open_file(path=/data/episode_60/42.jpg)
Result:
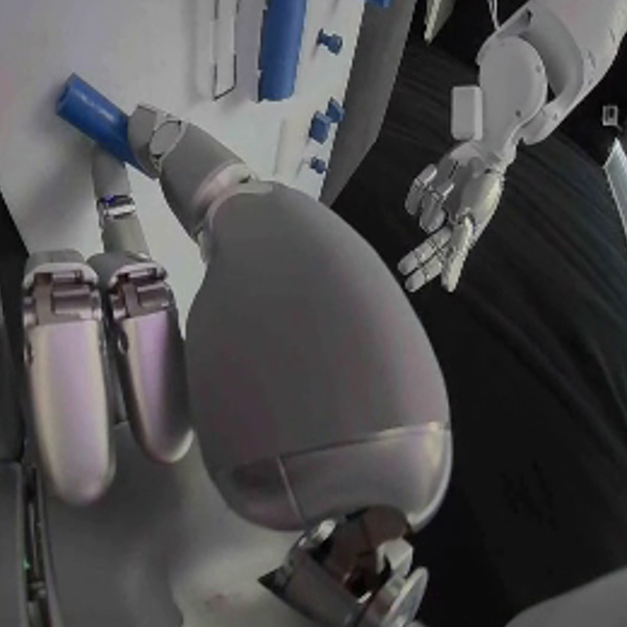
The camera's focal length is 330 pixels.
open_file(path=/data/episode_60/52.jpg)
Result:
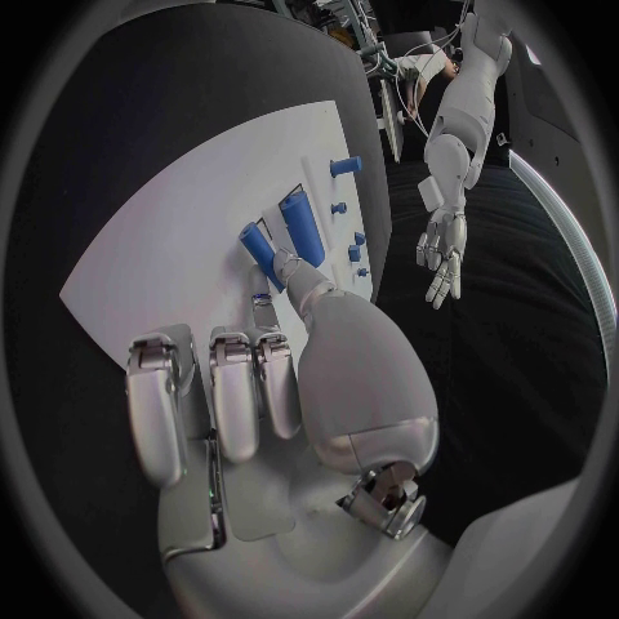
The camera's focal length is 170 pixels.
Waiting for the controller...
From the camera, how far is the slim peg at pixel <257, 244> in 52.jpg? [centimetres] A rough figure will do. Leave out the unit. 12
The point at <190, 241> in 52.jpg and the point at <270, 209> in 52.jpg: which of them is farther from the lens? point at <270, 209> in 52.jpg
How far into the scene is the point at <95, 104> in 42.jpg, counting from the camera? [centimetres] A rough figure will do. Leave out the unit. 9
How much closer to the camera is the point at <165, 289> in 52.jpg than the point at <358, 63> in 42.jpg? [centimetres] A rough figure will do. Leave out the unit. 31
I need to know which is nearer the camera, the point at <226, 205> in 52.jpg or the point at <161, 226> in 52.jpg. point at <161, 226> in 52.jpg
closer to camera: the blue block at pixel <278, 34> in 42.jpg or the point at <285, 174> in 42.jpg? blue block at pixel <278, 34> in 42.jpg
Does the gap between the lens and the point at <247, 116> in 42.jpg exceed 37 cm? no
